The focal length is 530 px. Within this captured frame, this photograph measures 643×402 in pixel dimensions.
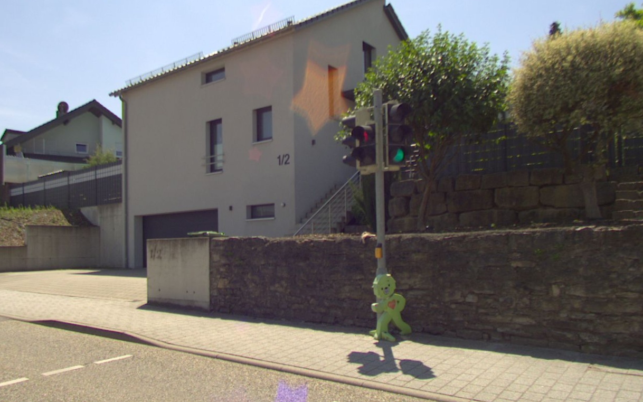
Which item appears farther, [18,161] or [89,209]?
[18,161]

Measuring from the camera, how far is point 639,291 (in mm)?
6063

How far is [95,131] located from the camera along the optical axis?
42706 mm

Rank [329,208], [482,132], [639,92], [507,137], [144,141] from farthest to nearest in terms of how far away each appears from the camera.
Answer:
[144,141], [329,208], [507,137], [482,132], [639,92]

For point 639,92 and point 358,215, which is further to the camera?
point 358,215

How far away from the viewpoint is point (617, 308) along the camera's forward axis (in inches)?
241

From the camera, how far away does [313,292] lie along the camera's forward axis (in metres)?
8.17

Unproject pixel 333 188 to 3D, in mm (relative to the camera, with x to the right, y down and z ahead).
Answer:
(377, -392, 18039)

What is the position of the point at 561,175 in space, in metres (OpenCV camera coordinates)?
(4.61, -0.46, 11.13)

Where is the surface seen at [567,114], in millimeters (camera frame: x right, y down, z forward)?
(3664, -1253, 8734)

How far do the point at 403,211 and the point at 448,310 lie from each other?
6.10 metres

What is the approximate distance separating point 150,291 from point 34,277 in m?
7.65

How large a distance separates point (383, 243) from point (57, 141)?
40499 mm

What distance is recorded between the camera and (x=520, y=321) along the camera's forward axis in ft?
21.6

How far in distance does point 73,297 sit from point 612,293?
11115 millimetres

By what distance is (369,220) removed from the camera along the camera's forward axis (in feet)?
45.9

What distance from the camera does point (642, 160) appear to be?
1147 cm

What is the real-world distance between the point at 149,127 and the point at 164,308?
12212 mm

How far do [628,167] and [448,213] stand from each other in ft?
11.1

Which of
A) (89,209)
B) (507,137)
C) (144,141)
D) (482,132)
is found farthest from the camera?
(89,209)

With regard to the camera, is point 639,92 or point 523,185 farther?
point 523,185

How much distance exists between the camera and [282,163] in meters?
16.6

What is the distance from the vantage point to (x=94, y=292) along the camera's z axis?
12634 millimetres
